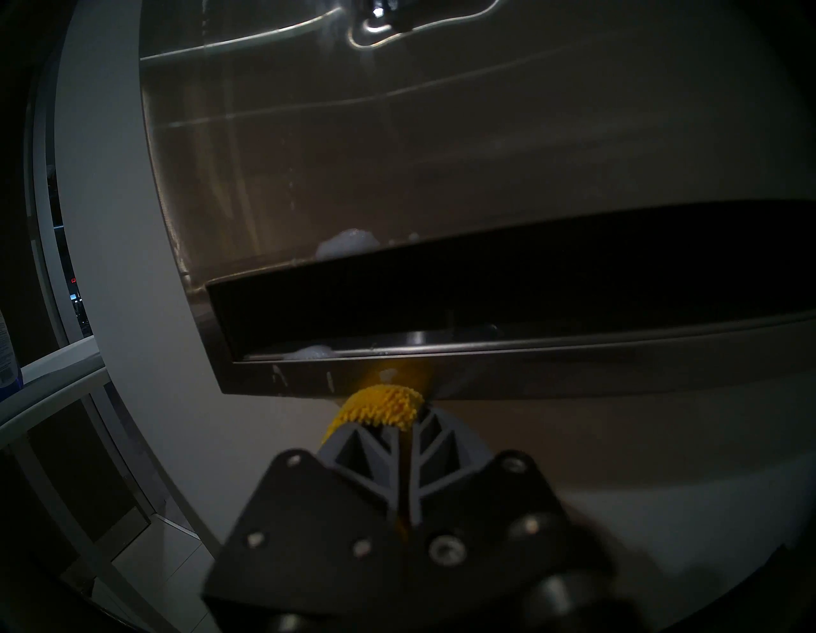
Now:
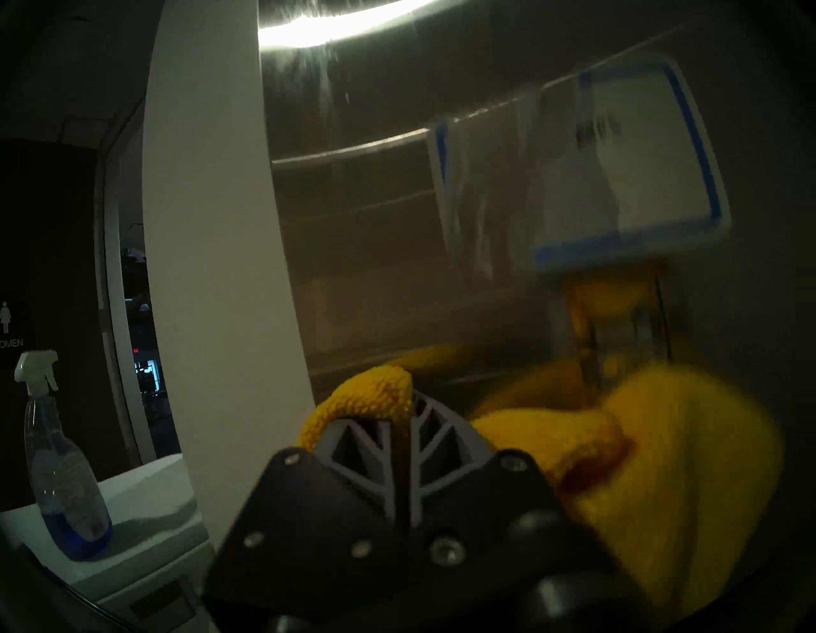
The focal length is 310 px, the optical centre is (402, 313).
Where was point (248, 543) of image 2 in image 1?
on the gripper
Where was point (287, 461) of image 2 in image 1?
on the gripper
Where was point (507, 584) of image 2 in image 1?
on the gripper
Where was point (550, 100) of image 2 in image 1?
out of view
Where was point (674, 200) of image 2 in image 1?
out of view
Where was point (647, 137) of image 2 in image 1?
out of view
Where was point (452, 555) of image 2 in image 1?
on the gripper
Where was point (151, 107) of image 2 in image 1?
out of view
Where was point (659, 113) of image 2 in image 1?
out of view
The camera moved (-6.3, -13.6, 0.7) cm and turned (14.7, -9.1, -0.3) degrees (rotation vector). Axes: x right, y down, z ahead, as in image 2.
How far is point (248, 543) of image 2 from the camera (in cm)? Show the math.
Same point in image 1: it moves with the camera, so can't triangulate
Depth: about 5.0 cm
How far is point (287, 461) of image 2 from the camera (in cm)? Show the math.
Same point in image 1: it moves with the camera, so can't triangulate
Depth: about 7.1 cm
